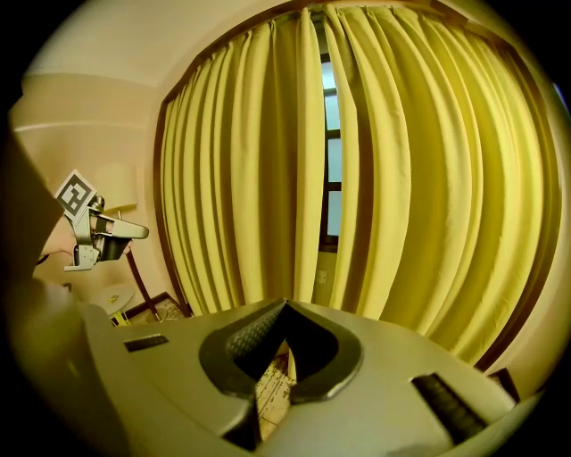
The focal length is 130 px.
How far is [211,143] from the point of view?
61.6cm

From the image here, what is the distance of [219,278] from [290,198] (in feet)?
2.248

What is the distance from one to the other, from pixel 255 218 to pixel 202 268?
0.634 meters

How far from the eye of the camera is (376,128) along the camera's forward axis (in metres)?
0.335

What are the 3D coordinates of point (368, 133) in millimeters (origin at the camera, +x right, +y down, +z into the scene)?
(282, -337, 373)

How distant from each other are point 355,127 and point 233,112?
541 mm

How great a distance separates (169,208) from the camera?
2.809ft

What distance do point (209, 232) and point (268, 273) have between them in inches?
16.68

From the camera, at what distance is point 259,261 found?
0.623 metres

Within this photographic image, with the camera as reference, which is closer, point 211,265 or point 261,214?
point 261,214

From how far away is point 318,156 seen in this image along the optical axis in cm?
41.4

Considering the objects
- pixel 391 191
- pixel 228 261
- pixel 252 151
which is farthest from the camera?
pixel 228 261

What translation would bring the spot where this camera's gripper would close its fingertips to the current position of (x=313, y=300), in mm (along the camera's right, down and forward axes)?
(165, 387, 658)

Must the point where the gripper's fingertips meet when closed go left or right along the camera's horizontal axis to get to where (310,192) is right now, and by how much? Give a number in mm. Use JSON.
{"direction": "right", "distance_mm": 86}

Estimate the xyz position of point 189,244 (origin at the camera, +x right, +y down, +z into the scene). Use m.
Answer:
(-0.749, 0.115, 0.887)

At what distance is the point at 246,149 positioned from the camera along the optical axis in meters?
0.511

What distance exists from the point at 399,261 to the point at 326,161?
1.710ft

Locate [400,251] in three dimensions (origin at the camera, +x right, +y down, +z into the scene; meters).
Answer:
(0.405, 0.080, 0.399)

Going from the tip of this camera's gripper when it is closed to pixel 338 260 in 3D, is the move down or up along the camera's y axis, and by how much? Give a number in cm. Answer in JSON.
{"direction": "down", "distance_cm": 6.9}

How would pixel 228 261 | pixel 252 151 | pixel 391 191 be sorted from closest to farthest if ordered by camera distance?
1. pixel 391 191
2. pixel 252 151
3. pixel 228 261

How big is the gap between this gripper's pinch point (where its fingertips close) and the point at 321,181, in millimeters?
417

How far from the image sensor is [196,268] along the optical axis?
84.2cm

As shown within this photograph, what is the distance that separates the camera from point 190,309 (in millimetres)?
1245

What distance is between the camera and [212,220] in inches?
27.88

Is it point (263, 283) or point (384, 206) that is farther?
point (263, 283)

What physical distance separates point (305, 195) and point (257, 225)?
10.29 inches
